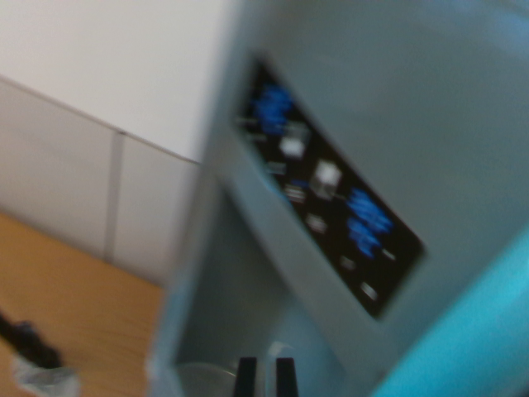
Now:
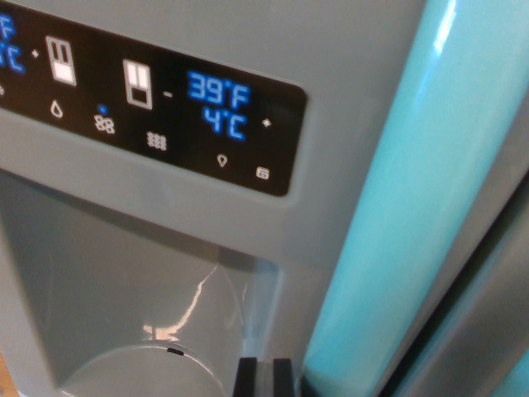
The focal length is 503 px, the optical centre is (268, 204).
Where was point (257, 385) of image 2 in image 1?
on the gripper
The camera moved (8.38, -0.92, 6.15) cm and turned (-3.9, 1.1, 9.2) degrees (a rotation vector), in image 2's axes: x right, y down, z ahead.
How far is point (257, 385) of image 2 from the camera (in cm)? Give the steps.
Same point in image 1: it moves with the camera, so can't triangulate
Depth by eye: about 12.7 cm
